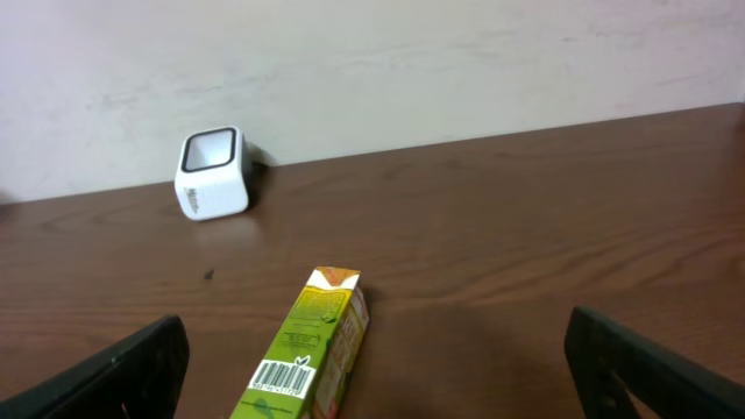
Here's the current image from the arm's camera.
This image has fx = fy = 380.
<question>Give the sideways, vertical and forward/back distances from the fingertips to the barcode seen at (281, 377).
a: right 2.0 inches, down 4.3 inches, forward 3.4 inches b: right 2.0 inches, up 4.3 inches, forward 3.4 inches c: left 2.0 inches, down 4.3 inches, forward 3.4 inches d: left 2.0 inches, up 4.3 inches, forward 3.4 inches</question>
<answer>c</answer>
